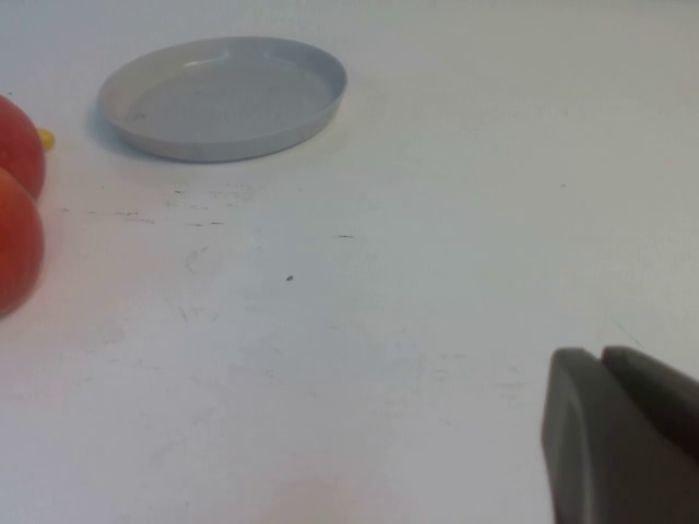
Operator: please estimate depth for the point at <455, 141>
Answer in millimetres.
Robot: 452 mm.
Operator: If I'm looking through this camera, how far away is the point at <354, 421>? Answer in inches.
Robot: 10.8 in.
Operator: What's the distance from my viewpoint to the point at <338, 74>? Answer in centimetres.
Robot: 51.1 cm.
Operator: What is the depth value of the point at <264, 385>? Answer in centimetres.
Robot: 29.2 cm.
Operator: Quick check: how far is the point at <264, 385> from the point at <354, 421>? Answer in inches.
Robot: 1.7 in.
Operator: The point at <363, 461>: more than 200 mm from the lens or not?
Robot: Yes.
